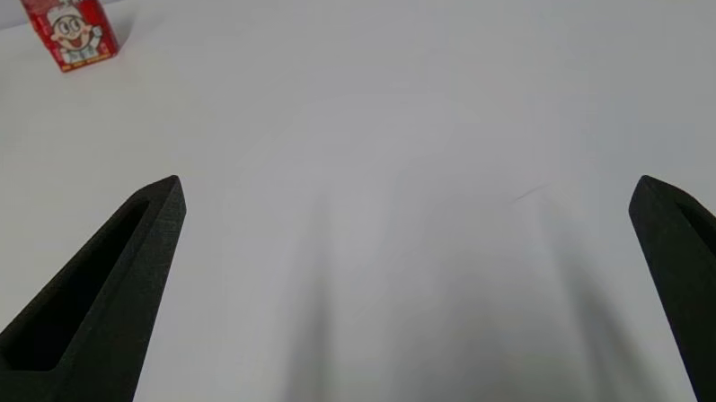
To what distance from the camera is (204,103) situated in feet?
1.22

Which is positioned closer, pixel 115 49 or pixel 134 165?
pixel 134 165

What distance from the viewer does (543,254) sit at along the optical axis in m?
0.21

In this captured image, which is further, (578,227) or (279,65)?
(279,65)

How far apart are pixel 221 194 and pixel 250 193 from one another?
0.02 metres

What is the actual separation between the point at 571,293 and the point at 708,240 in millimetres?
98

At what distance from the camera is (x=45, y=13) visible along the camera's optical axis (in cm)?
43.9

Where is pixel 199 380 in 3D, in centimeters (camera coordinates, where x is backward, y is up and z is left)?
(-20.5, -6.4, 5.6)

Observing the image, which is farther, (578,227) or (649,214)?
(578,227)

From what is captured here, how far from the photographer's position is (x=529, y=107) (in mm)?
290

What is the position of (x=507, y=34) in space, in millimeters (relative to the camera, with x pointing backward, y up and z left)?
(-353, 100, -90)

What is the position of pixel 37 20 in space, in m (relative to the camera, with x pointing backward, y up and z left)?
(-0.441, 0.138, 0.244)

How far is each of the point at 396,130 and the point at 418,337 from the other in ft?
0.43

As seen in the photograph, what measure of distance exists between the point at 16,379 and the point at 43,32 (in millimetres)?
448

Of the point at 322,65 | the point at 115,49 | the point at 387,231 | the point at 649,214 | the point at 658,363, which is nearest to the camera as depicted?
the point at 649,214

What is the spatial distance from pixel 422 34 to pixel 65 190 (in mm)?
237

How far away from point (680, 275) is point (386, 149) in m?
0.19

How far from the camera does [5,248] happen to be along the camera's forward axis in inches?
11.61

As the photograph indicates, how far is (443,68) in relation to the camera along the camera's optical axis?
13.30 inches

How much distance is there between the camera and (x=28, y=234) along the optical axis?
0.987 ft

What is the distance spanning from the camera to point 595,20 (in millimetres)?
342

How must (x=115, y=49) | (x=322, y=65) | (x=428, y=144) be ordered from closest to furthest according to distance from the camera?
(x=428, y=144) → (x=322, y=65) → (x=115, y=49)

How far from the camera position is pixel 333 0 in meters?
0.46
